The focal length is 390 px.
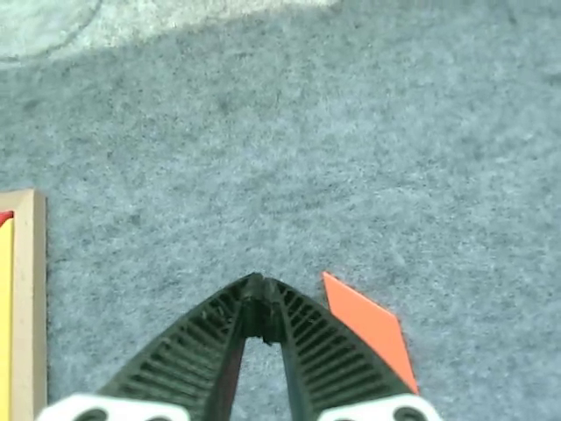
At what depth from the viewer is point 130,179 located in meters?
0.191

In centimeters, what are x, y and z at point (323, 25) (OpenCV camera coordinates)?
(1.6, -9.6, 20.7)

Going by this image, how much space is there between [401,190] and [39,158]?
17.7cm

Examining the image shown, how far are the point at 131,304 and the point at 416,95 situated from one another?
0.540 ft

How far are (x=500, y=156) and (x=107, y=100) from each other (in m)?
0.194

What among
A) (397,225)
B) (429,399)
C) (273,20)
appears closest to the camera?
(429,399)

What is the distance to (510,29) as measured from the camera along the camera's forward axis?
19.9 cm

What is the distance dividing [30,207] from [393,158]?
169 millimetres

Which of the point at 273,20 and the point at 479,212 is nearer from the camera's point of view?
the point at 479,212

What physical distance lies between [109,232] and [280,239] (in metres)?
0.080

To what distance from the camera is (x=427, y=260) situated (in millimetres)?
171

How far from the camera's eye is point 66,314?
0.576 feet

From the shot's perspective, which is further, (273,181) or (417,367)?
(273,181)

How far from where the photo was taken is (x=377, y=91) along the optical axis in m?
0.195

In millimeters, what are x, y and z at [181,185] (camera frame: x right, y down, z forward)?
(-52, -12, 188)

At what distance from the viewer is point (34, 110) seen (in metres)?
0.204

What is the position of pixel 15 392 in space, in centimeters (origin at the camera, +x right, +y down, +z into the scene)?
(-11.2, 7.4, 15.9)

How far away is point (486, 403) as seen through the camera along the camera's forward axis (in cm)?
15.5

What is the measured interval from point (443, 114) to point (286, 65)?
0.268 feet

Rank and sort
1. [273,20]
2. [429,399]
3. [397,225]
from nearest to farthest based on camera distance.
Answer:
[429,399]
[397,225]
[273,20]

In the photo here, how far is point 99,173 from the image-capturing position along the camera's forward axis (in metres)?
0.193

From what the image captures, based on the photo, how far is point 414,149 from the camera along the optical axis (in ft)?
0.609

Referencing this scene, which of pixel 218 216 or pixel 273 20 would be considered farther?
pixel 273 20
